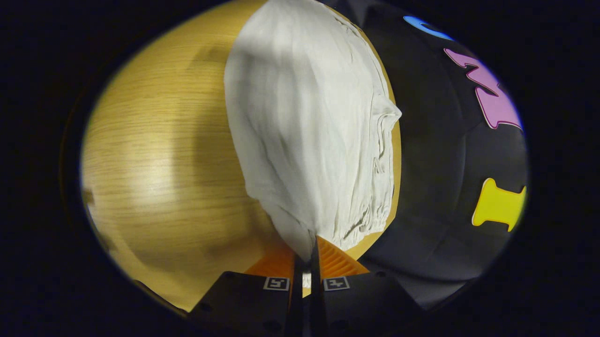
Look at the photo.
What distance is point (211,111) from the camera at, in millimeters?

79 millimeters

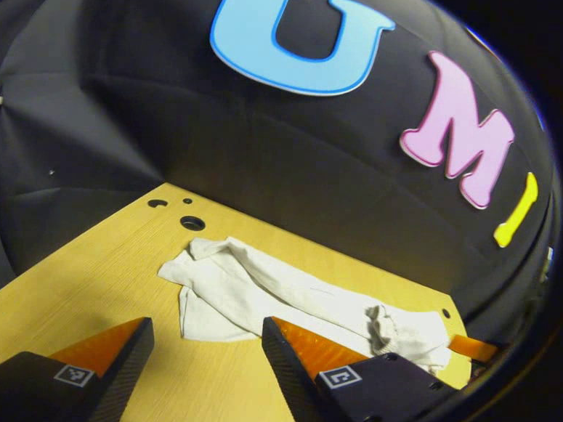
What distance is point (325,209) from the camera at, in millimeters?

525 millimeters

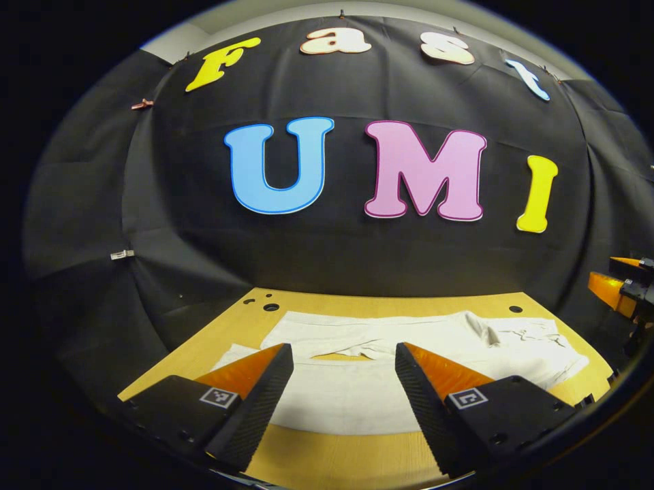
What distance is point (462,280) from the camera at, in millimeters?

621 millimeters

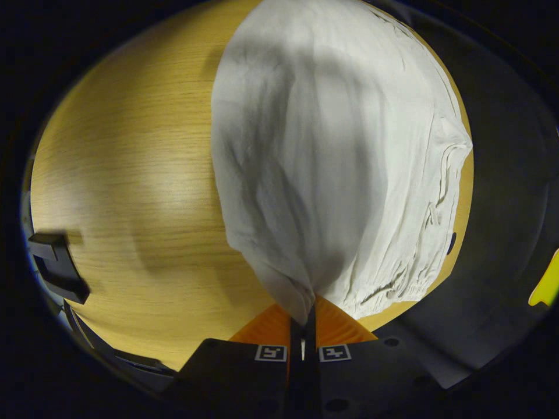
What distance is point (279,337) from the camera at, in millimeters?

72 millimeters

